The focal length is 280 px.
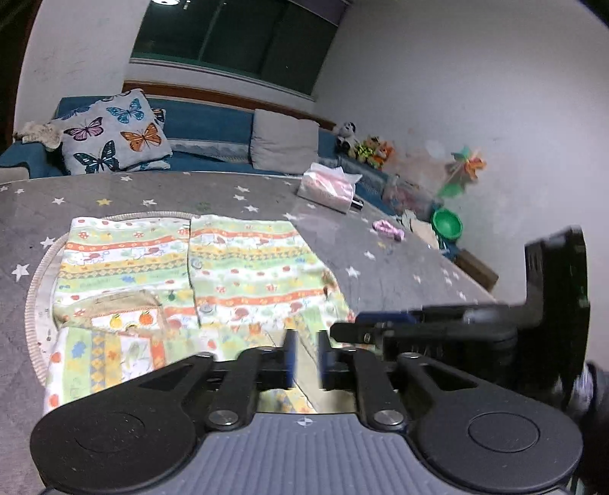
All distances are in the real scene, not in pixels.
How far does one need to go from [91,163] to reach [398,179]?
203.0cm

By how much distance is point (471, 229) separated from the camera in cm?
186.0

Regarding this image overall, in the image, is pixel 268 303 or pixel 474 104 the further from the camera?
pixel 474 104

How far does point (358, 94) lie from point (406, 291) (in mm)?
2688

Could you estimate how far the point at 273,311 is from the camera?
299 millimetres

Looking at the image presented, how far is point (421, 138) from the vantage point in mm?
2050

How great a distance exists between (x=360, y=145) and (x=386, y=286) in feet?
7.726

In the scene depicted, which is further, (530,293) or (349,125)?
(349,125)

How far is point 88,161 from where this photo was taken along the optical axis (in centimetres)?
97.8

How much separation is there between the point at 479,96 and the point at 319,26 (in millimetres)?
1938

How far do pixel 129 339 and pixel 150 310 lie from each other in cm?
4.9

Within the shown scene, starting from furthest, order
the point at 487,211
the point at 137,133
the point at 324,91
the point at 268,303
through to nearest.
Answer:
the point at 324,91
the point at 487,211
the point at 137,133
the point at 268,303

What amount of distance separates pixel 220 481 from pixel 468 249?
2.241 meters

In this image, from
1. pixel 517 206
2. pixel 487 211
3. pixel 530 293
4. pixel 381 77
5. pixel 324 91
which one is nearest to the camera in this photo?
pixel 530 293

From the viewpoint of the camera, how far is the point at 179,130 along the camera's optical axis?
156.1 cm

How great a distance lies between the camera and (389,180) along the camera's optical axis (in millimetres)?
2094

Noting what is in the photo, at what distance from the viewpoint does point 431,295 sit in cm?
45.2

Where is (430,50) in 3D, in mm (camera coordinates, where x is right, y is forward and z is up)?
(1095, 1781, 1933)

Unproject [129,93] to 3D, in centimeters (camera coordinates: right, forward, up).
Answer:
(-102.0, 116.2, 100.4)

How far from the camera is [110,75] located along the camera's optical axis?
45.19 inches

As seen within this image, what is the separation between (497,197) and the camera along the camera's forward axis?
1672mm

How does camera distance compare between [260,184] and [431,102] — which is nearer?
[260,184]

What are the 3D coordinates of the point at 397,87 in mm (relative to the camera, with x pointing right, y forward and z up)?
(823, 2101, 1643)
